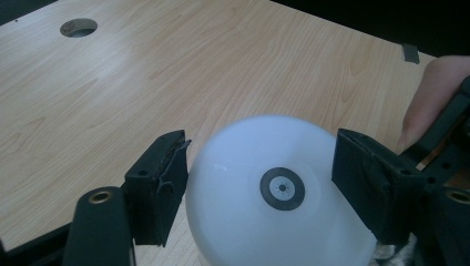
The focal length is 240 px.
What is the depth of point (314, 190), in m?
0.088
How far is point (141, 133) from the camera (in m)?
0.253
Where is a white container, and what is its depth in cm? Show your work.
Position in the image: (273, 216)
Opposite edges: (186, 190), (338, 190)
Apparent size = 338 - 186 = 152 px
Real size ≈ 5.6 cm
Depth = focal length · real size / apparent size = 240 · 5.6 / 152 = 8.8 cm
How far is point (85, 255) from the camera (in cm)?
4.7
